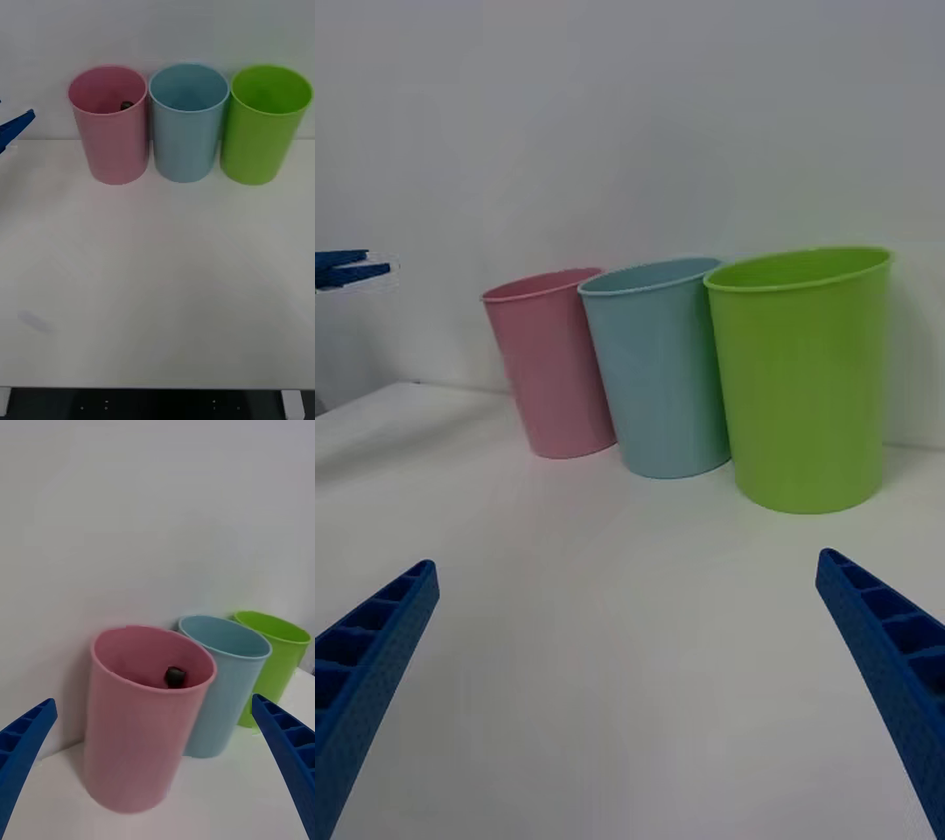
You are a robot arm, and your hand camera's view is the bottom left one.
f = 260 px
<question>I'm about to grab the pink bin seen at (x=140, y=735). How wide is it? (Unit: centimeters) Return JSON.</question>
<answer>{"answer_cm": 14.1}</answer>
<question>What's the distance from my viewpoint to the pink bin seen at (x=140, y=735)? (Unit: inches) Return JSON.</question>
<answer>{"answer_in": 11.8}</answer>
